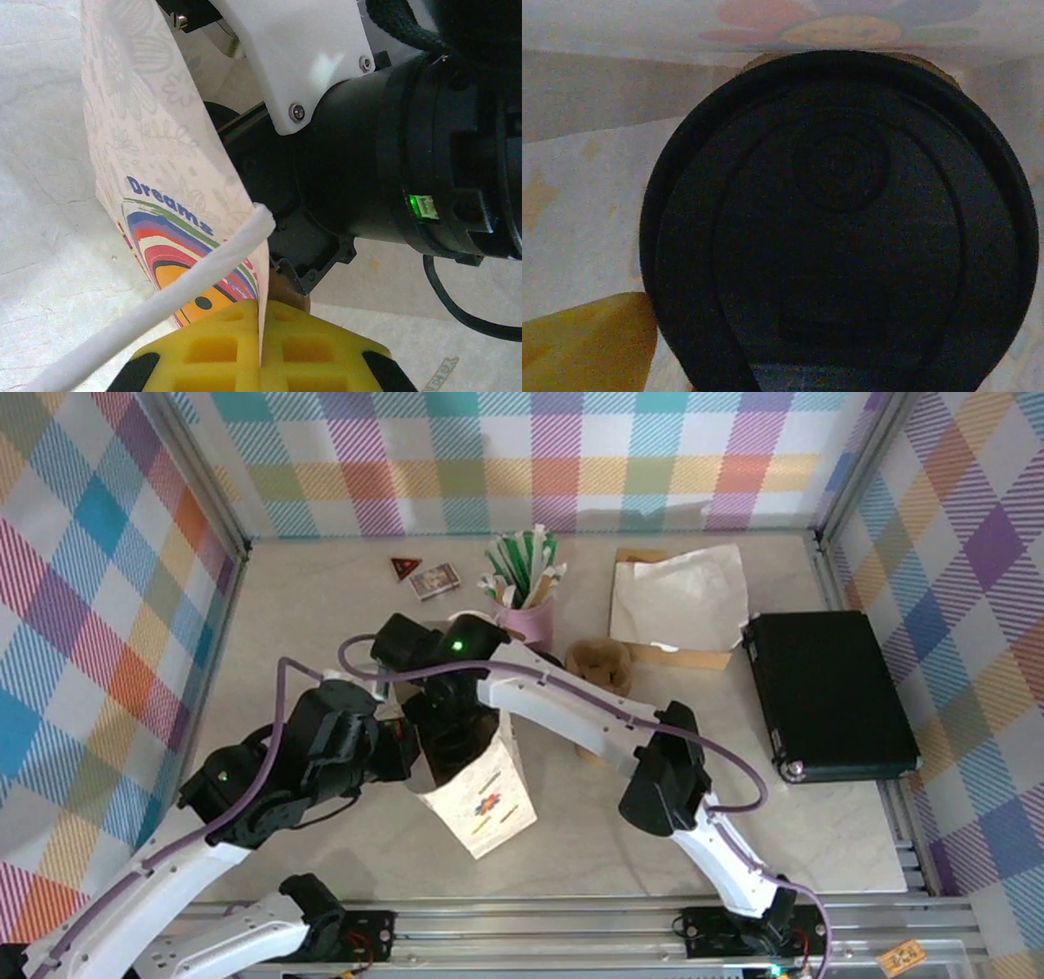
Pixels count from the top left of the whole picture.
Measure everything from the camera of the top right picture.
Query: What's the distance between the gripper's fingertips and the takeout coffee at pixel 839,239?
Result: 0.6 in
